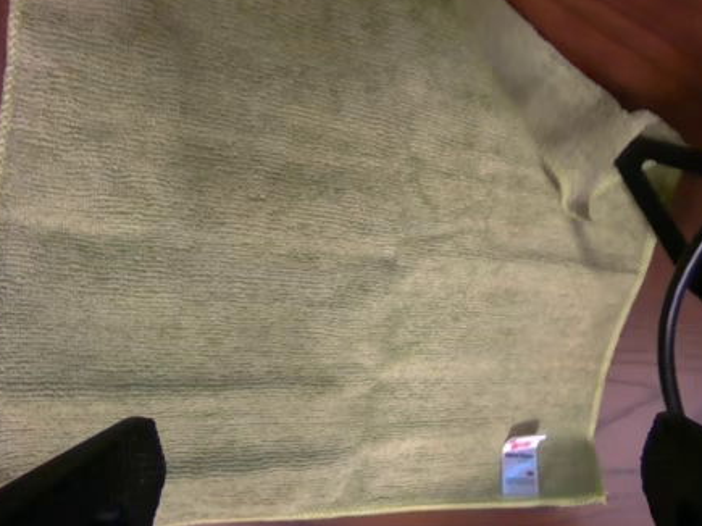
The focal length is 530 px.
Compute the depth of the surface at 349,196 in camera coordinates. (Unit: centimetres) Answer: 23.0 cm
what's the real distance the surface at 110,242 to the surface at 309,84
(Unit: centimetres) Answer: 9.7 cm
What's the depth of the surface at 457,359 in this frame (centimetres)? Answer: 27.4 cm
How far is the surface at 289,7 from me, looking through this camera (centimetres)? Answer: 20.3 cm
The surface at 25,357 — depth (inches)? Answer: 7.9 in
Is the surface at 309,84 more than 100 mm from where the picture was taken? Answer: yes
